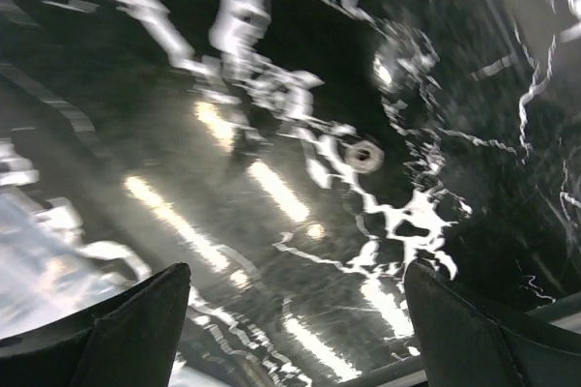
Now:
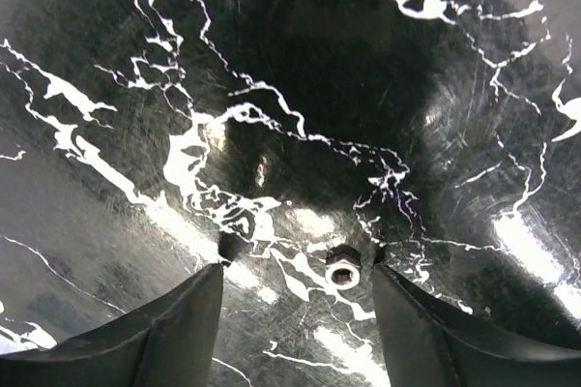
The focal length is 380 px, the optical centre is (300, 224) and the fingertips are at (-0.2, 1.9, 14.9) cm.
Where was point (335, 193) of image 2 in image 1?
[369, 73]
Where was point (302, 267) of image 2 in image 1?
[325, 150]
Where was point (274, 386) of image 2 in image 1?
[279, 284]
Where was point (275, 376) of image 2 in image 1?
[282, 273]
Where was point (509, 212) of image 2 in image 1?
[515, 106]
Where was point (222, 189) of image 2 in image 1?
[263, 59]
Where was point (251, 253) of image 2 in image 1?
[279, 131]
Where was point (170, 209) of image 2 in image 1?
[208, 76]
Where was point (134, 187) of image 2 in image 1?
[178, 50]
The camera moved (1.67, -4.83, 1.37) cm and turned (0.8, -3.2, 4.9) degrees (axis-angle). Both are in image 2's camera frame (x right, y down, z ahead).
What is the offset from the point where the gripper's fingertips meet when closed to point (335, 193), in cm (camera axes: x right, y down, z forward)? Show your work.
Match in image 1: (369, 73)
Lens distortion: small
With the camera's turn undone = (369, 73) rotated by (-0.8, 3.2, -4.9) degrees = (378, 71)
Parallax in y = 71 − 193 = -122 px
Pixels from centre = 71 − 224 = -153 px
Depth = (focal length × move down − pixels from centre × move ahead) ÷ parallax = (380 × (-4.83) − (-153) × 1.37) ÷ (-122) = (-1835.4 − (-209.61)) ÷ (-122) = -1625.79 ÷ (-122) = 13.3 cm
Right of the camera = (x − centre x) × depth ÷ focal length = (335 − 300) × 13.3 ÷ 380 = 1.2 cm
Down from the camera = (y − centre y) × depth ÷ focal length = (193 − 224) × 13.3 ÷ 380 = -1.1 cm
From the fingertips = (right, down, depth) − fingertips = (1.2, -1.1, 13.3) − (-0.2, 1.9, 14.9) = (1.4, -3.0, -1.6) cm
Between the fingers? no
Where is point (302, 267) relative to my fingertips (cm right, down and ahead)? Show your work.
Match in image 1: (325, 150)
Lens distortion: small
With the camera's turn undone = (325, 150) rotated by (-0.8, 3.2, -4.9) degrees = (340, 152)
Parallax in y = 152 − 267 = -115 px
Pixels from centre = 152 − 224 = -72 px
Depth = (focal length × move down − pixels from centre × move ahead) ÷ parallax = (380 × (-4.83) − (-72) × 1.37) ÷ (-115) = (-1835.4 − (-98.64)) ÷ (-115) = -1736.76 ÷ (-115) = 15.1 cm
Right of the camera = (x − centre x) × depth ÷ focal length = (302 − 300) × 15.1 ÷ 380 = 0.1 cm
Down from the camera = (y − centre y) × depth ÷ focal length = (267 − 224) × 15.1 ÷ 380 = 1.7 cm
From the fingertips = (right, down, depth) − fingertips = (0.1, 1.7, 15.1) − (-0.2, 1.9, 14.9) = (0.3, -0.2, 0.2) cm
Between the fingers? yes
